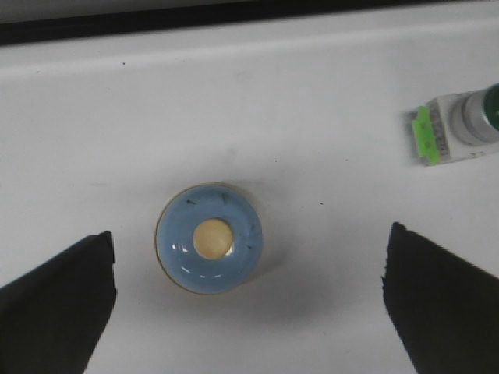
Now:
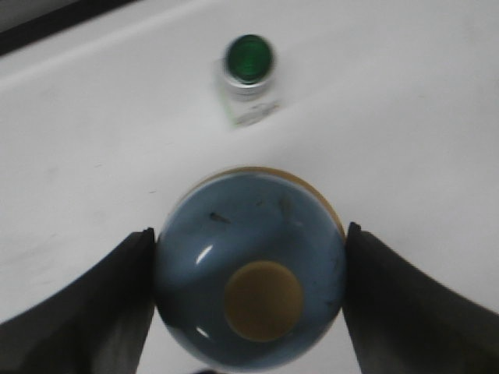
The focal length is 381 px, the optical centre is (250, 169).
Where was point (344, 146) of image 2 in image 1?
out of view
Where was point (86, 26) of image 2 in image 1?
[302, 25]
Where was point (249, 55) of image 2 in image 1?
out of view
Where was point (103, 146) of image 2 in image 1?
[287, 145]
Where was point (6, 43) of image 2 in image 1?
[226, 16]
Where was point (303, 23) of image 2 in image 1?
out of view
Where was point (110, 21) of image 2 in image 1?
[325, 27]
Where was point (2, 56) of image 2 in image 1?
[217, 27]
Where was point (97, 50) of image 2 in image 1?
[305, 50]
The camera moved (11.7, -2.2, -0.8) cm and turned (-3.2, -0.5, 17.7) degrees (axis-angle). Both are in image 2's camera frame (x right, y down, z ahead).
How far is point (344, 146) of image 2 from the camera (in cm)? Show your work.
In image 1: out of view, so can't triangulate
Estimated depth ~ 27.1 cm
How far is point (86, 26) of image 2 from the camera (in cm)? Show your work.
In image 1: (302, 25)
Lens distortion: small
Corrected for the turn = (302, 25) rotated by (3.2, 0.5, -17.7) degrees = (256, -10)
Parallax in x = 256 - 86 = 170 px
Pixels from centre = 256 - 250 = 6 px
Depth = (focal length * move right - pixels from centre * move ahead) / parallax = (381 * 11.7 - 6 * (-0.8)) / 170 = (4457.7 - (-4.8)) / 170 = 4462.5 / 170 = 26.2 cm
